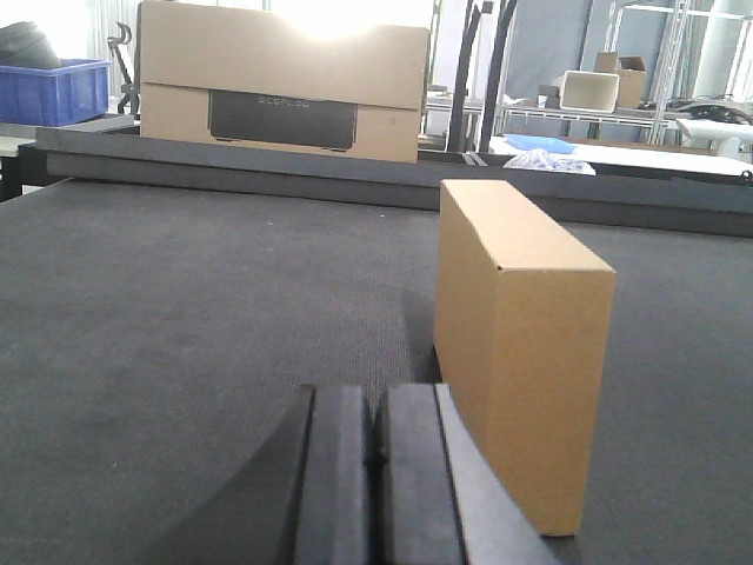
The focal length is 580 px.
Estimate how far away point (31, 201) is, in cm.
86.9
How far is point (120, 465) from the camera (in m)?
0.340
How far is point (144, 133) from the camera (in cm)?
101.5
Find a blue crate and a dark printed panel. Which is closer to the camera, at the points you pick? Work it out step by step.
Blue crate: at (54, 93), depth ~ 156.1 cm
Dark printed panel: at (281, 100), depth ~ 98.2 cm
Comparison: 98.2 < 156.1
Closer to the camera: dark printed panel
